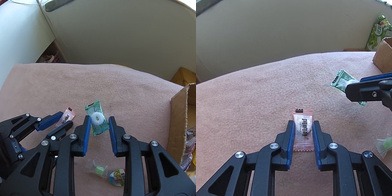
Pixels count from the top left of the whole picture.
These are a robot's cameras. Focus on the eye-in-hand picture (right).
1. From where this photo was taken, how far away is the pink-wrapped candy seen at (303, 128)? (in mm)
121
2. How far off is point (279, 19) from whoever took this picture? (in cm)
43.8
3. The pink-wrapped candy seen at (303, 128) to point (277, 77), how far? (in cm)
8.8
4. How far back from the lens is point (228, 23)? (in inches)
14.7
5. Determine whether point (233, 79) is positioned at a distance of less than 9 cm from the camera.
No.
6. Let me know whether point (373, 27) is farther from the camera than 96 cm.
No.
